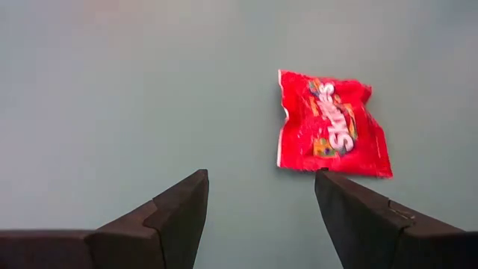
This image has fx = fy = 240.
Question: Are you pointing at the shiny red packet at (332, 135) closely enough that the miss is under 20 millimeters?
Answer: No

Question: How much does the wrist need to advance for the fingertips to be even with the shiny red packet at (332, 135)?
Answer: 41 millimeters

